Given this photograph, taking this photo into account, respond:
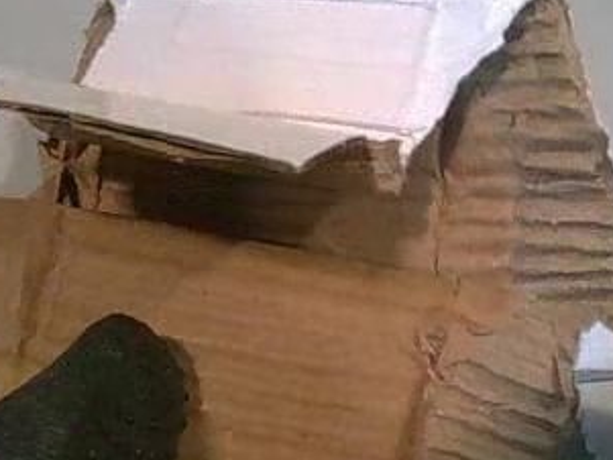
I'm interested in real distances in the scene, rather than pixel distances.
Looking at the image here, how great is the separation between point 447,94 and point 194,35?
41 mm

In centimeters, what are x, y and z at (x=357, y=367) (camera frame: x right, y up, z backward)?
(0.7, -1.8, -10.7)

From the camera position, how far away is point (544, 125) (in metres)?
0.124

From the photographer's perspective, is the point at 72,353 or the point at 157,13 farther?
the point at 157,13

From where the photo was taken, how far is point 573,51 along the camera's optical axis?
0.406 feet

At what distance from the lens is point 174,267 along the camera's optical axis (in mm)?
116

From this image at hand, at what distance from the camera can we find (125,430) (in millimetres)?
83

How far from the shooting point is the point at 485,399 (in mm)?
101

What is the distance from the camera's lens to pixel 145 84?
0.409ft

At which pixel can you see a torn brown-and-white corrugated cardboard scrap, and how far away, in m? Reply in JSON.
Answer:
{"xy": [324, 326], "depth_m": 0.110}

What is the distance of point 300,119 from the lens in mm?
115

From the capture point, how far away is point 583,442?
4.04 inches

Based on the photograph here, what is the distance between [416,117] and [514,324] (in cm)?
3.0

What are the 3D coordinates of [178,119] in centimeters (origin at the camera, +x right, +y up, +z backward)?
(-1.6, 1.3, -10.4)

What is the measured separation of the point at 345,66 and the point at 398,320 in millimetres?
37

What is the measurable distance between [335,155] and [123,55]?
43 mm
